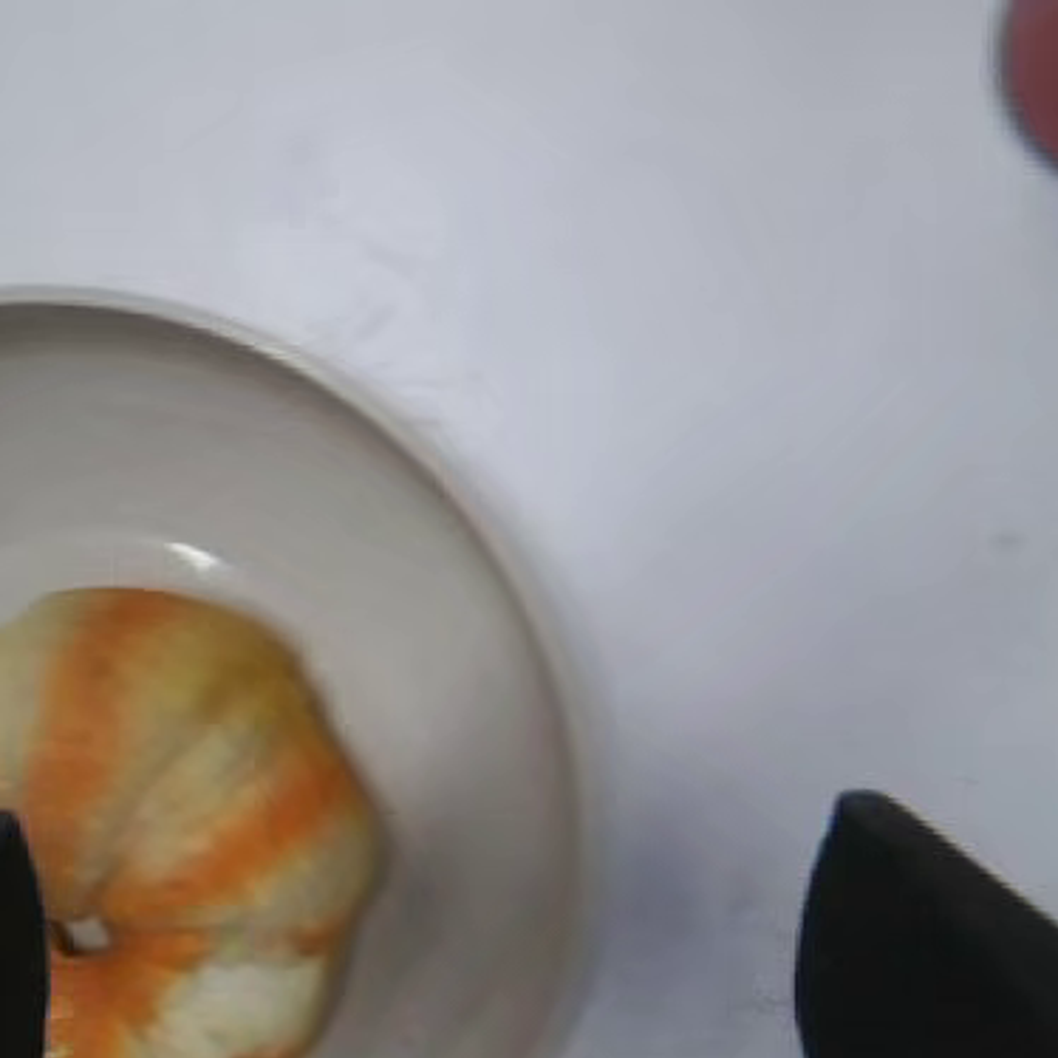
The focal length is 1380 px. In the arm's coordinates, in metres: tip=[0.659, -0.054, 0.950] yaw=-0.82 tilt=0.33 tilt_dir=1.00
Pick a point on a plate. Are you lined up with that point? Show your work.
Plate: pixel (465, 652)
Where the gripper would land: (481, 668)
Offset right in the picture ≈ -0.003 m
Offset up in the picture ≈ 0.004 m
Picture right, in the arm's axes = (cos(yaw), sin(yaw)) = (cos(-0.82), sin(-0.82)) = (0.682, -0.731)
Picture up, in the arm's axes = (-sin(yaw), cos(yaw)) = (0.731, 0.682)
Move = offset right × picture right + offset up × picture up = -0.003 × (0.682, -0.731) + 0.004 × (0.731, 0.682) = (0.001, 0.005) m
Goal = tip + move = (0.659, -0.054) + (0.001, 0.005) = (0.660, -0.049) m
Length of the move = √(0.001² + 0.005²) = 0.005 m
Lined up (within 0.02 m)? 0.005 < 0.02, so yes
